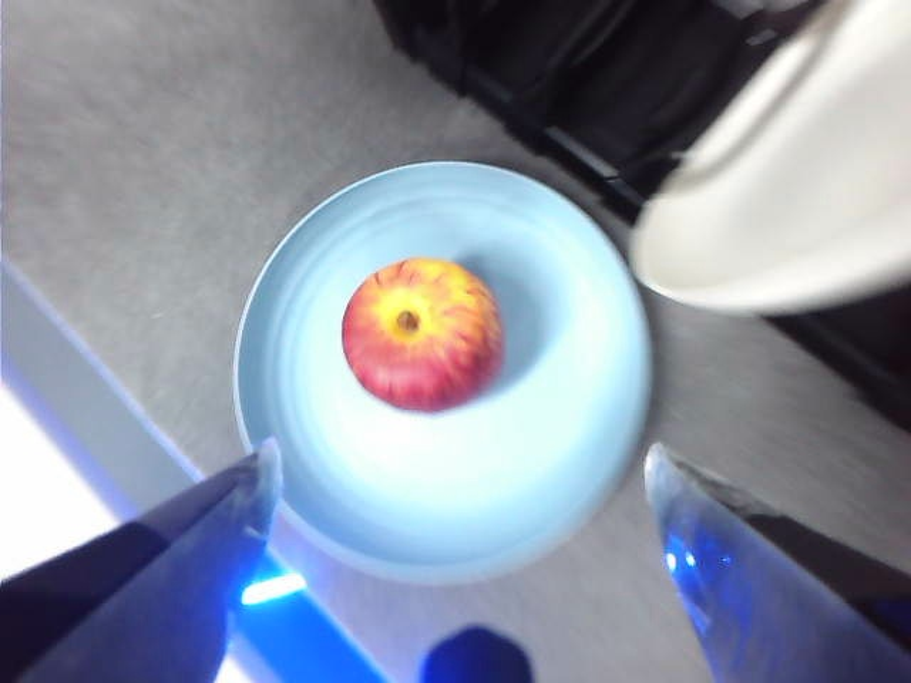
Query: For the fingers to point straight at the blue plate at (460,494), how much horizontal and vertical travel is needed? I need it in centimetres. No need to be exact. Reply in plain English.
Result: The end effector points straight at the blue plate after shifting 0 centimetres left and 11 centimetres down.
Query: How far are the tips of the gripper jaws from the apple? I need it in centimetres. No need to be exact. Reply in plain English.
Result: Straight-line range from the fingertips to the apple: 13 centimetres.
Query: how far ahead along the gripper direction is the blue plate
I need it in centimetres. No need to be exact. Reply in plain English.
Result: Only counting the approach direction, the blue plate is forward of the fingertip plane by 15 centimetres.
